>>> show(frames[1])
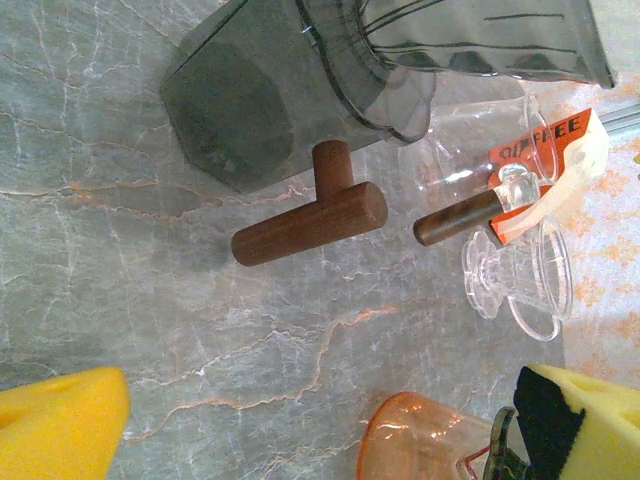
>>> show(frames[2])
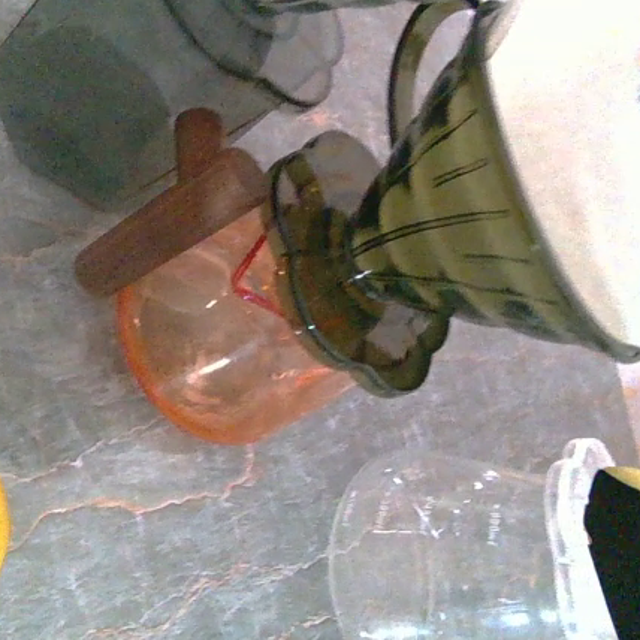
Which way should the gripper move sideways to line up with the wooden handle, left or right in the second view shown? Left
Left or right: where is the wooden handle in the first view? Right
